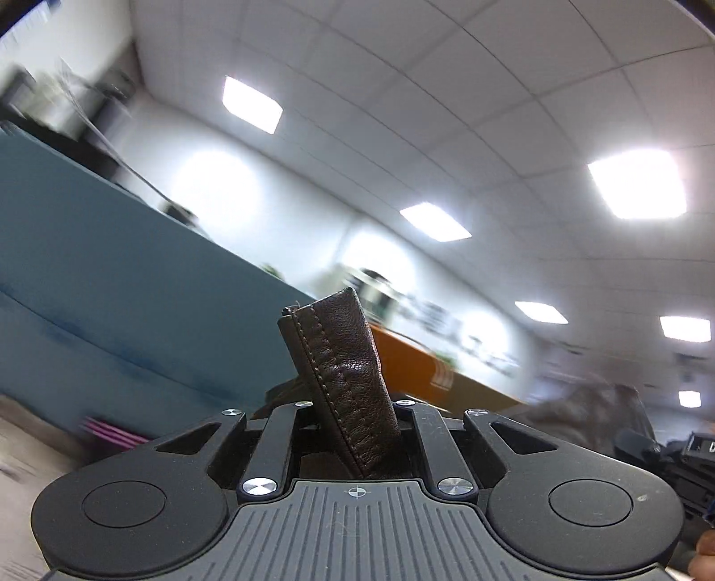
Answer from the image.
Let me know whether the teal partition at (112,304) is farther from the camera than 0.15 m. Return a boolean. True
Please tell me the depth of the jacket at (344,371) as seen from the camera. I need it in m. 0.093 m.
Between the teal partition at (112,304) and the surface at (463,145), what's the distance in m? 2.472 m.
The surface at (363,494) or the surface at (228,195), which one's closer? The surface at (363,494).
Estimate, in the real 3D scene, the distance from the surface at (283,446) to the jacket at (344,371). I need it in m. 0.028 m.
